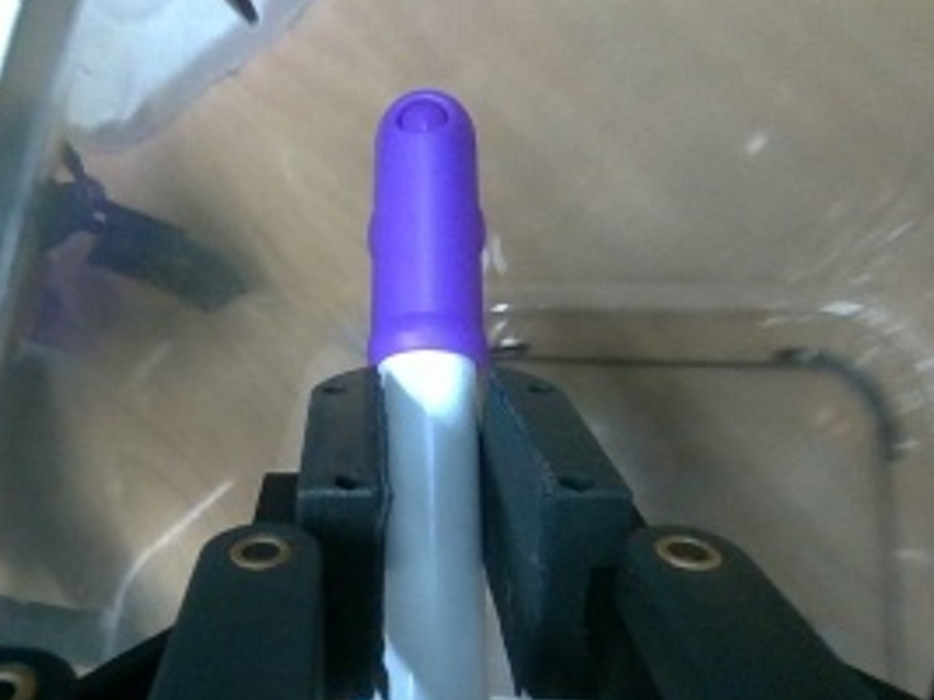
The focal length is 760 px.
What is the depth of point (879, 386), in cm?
17.2
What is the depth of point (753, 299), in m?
0.18
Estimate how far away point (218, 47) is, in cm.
24.7
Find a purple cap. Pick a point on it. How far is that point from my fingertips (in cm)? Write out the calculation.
Where the fingertips would meet: at (415, 446), depth ≈ 11.2 cm
Purple cap: at (425, 229), depth ≈ 11.6 cm
Ahead = object depth - fingertip depth = 11.6 - 11.2 = 0.4 cm
Right of the fingertips ≈ 0.2 cm
Down from the fingertips ≈ -3.3 cm
Total distance = √(ahead² + right² + down²) = √(0.4² + 0.2² + (-3.3)²) = 3.3 cm
